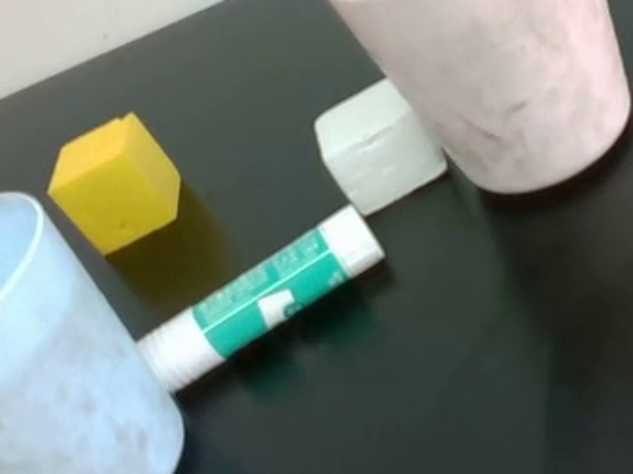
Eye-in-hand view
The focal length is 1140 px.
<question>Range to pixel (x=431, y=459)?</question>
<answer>27.5 centimeters</answer>
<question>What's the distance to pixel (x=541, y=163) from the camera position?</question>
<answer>32.0 centimeters</answer>
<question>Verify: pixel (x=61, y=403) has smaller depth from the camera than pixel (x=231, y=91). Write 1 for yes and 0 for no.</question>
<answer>1</answer>
